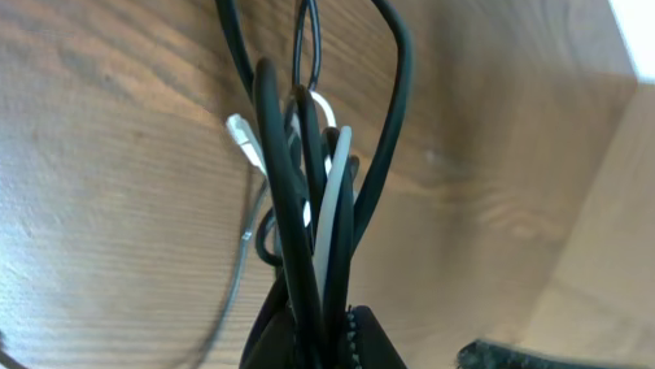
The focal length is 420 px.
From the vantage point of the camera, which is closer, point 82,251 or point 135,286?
point 82,251

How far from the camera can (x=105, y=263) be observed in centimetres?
24.4

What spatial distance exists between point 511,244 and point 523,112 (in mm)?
213

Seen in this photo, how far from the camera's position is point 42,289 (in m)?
0.226

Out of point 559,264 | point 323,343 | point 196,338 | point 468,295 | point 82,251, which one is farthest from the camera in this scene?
point 559,264

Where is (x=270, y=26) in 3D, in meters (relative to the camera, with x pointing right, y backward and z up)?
(-0.036, -0.262, 0.099)

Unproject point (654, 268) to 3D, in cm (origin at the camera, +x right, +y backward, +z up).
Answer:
(54.5, -69.8, -14.0)

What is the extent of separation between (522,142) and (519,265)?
0.790 ft

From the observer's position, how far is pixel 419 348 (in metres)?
0.544

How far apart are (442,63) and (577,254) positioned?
58.8 cm

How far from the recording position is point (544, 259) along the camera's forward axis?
748 mm

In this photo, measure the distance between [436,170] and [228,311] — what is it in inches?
9.68

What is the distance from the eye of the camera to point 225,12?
239 mm

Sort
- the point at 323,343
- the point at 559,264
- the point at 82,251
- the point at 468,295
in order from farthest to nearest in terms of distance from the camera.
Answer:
the point at 559,264 → the point at 468,295 → the point at 82,251 → the point at 323,343

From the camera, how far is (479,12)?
39.5 centimetres

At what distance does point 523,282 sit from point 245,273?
0.572 meters

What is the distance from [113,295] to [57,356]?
45 mm

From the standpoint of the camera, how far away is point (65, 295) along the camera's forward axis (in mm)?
235

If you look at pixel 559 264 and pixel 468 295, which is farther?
pixel 559 264

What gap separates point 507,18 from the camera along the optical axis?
1.407 ft

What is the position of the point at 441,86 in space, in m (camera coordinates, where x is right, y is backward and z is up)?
(0.107, -0.395, 0.092)

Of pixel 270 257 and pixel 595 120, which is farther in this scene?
pixel 595 120

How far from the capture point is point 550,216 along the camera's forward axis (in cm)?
70.1
